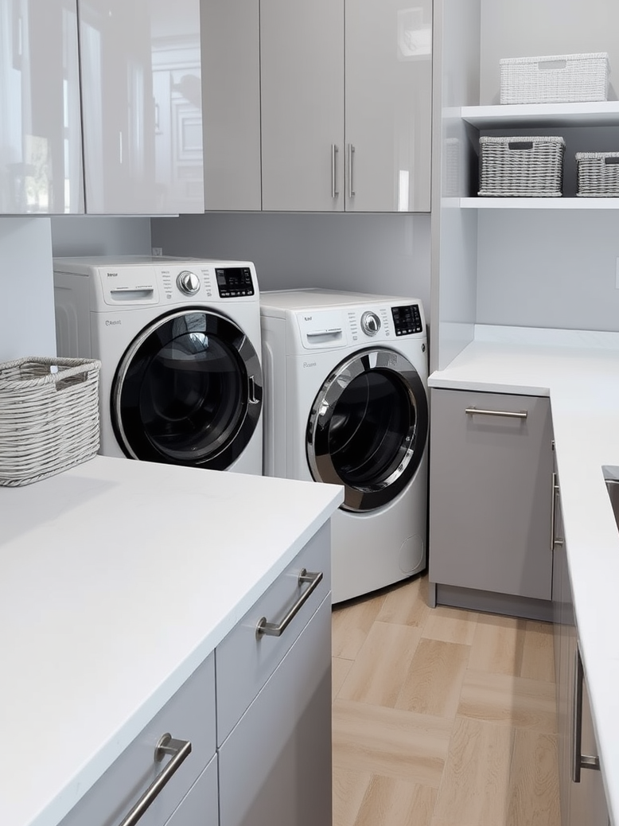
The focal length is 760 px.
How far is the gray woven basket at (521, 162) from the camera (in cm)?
263.9
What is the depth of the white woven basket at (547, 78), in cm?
253.3
